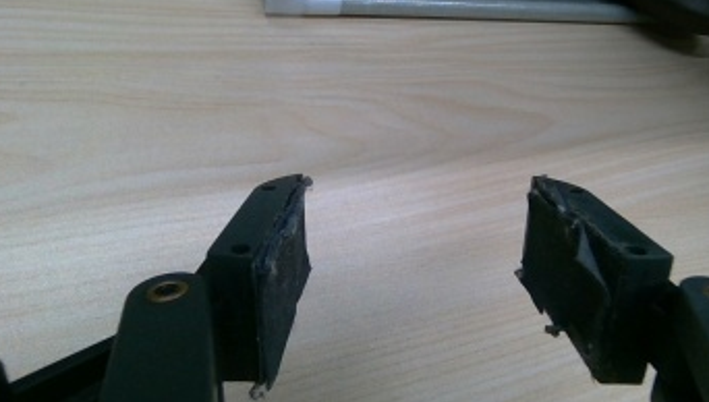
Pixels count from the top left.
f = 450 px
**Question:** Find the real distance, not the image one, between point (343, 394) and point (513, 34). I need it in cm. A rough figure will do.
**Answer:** 21 cm

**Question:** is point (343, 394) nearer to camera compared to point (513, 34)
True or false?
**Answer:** True

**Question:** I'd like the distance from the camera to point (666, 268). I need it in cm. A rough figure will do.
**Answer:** 7 cm

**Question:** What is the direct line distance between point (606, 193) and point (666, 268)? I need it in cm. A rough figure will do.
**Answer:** 13 cm

